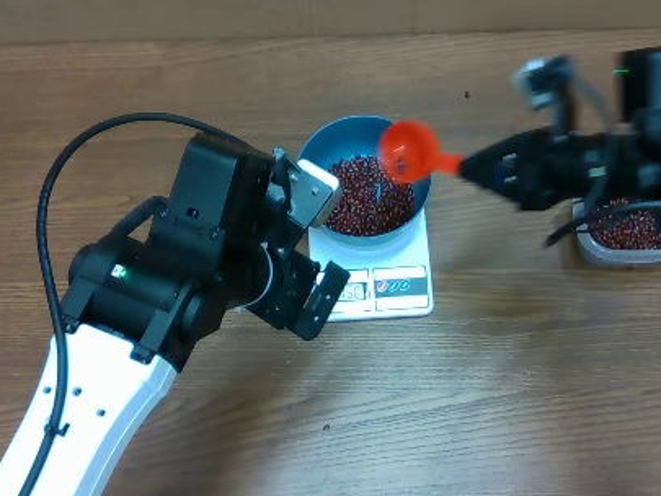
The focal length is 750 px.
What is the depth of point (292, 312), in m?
0.599
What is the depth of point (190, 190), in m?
0.478
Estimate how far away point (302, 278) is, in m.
0.593
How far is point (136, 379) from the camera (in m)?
0.416
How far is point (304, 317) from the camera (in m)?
0.618
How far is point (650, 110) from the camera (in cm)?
60.8
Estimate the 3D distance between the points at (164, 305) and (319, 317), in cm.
20.4
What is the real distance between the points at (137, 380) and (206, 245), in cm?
10.6
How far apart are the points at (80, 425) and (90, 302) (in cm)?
7.0
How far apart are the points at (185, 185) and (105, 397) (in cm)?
14.6
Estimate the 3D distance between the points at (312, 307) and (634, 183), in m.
0.272
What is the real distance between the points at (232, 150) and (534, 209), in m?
0.314
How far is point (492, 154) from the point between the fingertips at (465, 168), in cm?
3.8
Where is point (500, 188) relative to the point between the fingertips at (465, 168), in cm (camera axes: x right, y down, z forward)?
2.9, 2.4, -2.8
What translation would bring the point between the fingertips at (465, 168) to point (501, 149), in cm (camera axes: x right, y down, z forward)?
2.7, -1.1, -4.4
